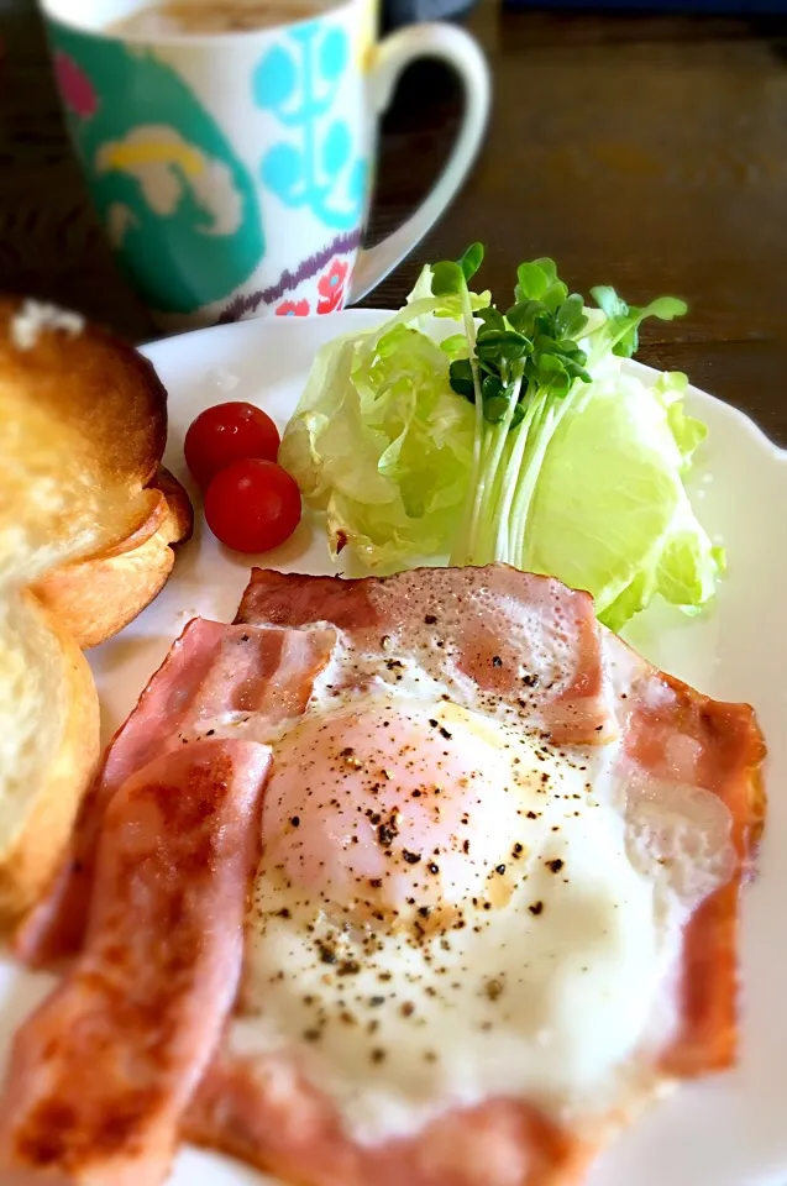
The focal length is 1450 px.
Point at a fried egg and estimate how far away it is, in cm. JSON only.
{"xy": [462, 911], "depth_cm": 30.3}
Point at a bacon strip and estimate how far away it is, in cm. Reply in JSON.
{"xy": [734, 778], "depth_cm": 32.7}
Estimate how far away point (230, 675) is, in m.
0.34
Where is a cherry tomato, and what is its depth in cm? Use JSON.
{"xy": [252, 505], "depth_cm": 37.8}
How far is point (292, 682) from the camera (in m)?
0.34
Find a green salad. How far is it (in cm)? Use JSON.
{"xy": [505, 440], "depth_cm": 37.2}
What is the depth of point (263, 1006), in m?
0.29
